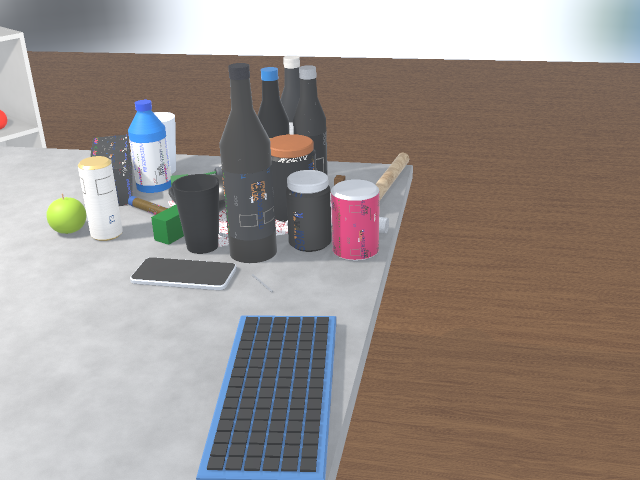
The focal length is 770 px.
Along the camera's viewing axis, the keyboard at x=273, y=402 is 0.87 m out.
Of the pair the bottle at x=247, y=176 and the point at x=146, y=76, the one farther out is the point at x=146, y=76.
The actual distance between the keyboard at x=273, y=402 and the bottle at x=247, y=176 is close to 0.38 m.
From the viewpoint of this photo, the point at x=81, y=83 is 5.35 m away.
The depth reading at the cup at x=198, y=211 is 1.19 m.
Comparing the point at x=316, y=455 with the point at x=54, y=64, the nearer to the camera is the point at x=316, y=455.
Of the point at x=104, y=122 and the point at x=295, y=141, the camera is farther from the point at x=104, y=122.
